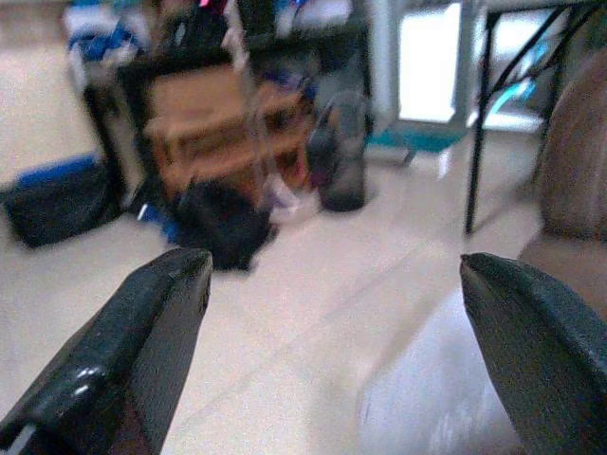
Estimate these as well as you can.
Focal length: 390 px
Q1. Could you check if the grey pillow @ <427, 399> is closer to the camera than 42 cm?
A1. no

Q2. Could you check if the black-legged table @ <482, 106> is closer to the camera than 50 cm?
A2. no

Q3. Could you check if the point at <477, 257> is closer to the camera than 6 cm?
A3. no

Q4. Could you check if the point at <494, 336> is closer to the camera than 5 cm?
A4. no

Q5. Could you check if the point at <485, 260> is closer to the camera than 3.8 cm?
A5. no

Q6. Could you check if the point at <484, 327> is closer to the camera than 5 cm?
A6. no

